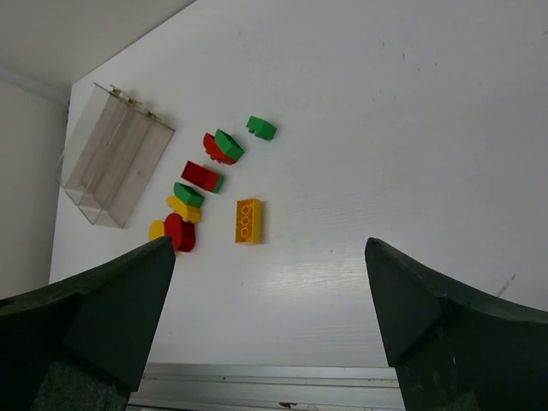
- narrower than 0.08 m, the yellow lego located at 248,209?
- Yes
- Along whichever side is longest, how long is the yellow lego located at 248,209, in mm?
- 65 mm
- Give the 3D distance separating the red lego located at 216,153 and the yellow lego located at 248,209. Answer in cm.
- 11.0 cm
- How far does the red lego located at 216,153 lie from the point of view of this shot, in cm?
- 52.7 cm
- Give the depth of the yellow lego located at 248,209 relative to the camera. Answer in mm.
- 488 mm
